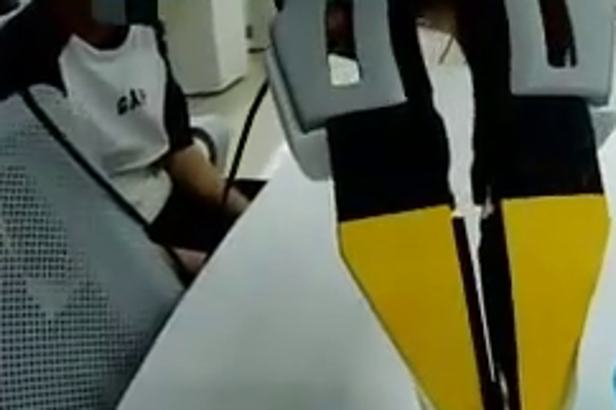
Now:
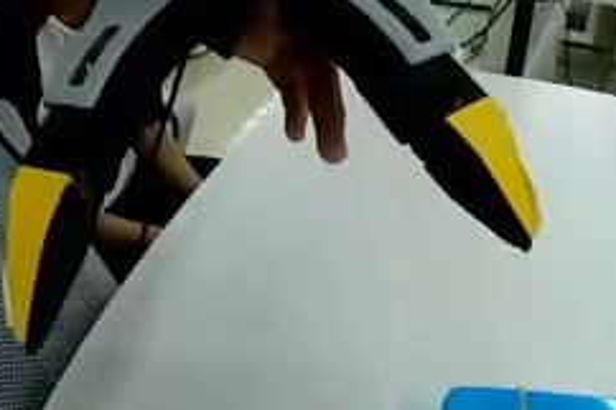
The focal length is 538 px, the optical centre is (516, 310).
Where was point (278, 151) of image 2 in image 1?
hidden
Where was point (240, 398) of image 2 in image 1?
[349, 399]
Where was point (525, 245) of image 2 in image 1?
moved
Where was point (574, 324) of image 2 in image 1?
out of view
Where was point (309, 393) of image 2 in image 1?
hidden
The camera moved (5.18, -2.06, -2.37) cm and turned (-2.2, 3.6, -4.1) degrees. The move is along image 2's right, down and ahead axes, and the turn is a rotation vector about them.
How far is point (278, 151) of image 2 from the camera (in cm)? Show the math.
Match in image 1: hidden, so can't triangulate
Depth ≈ 44.2 cm
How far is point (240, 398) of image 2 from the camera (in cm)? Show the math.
Match in image 1: (349, 399)
Lens distortion: too large to triangulate
Depth ≈ 25.4 cm
